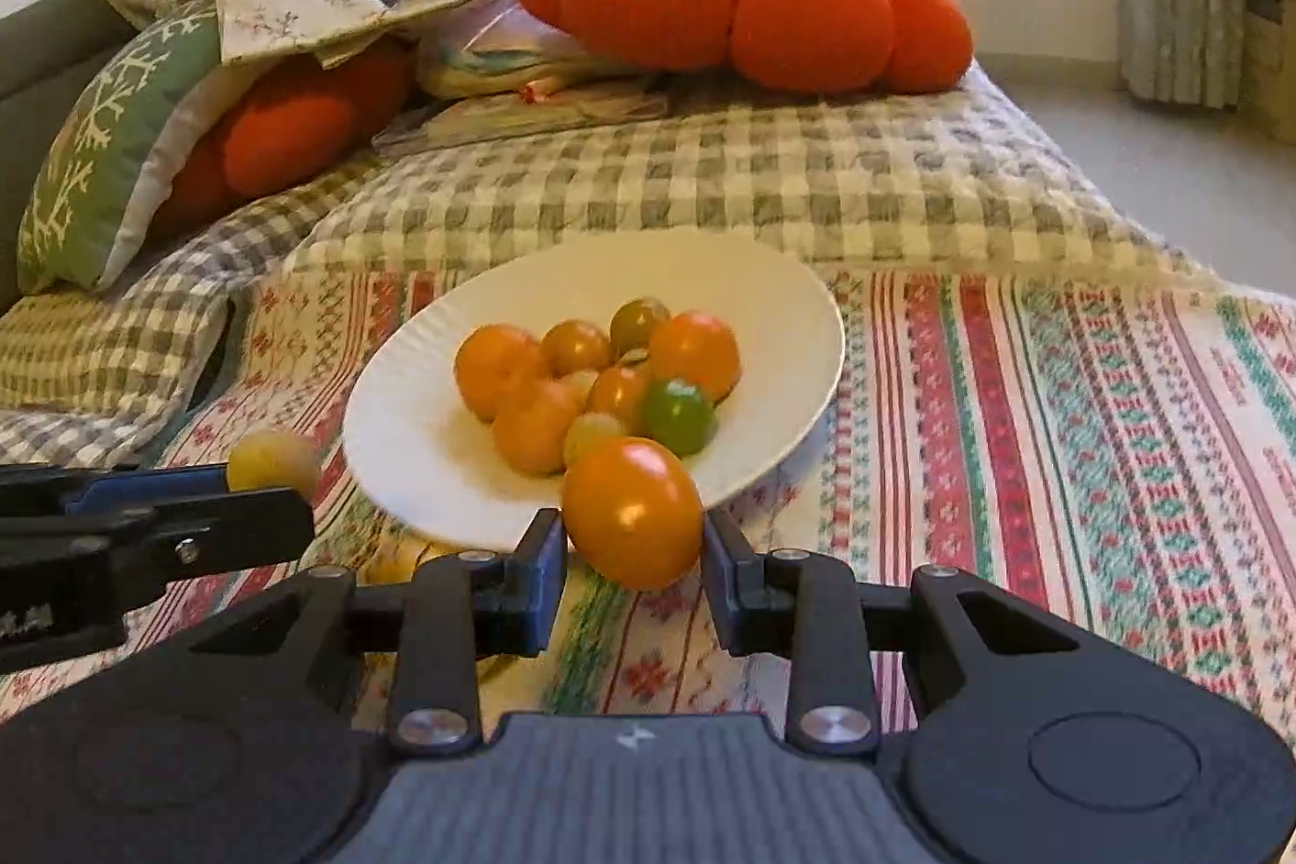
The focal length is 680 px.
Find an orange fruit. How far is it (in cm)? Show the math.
Position in the image: (629, 504)
Edge pixels: (588, 451), (679, 578)
Apparent span = √((679 - 588)² + (578 - 451)²) = 156 px
True span ≈ 3.4 cm
Distance from the camera = focal length × true span / apparent span = 680 × 3.4 / 156 = 14.8 cm
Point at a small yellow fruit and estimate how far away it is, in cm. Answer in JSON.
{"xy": [272, 459], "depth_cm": 15.9}
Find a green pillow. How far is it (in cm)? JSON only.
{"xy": [135, 124], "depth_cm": 41.5}
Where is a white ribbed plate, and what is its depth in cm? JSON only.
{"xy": [420, 455], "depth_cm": 26.7}
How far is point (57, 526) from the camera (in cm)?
8.1
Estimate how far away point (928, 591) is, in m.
0.085
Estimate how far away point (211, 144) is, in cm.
50.5
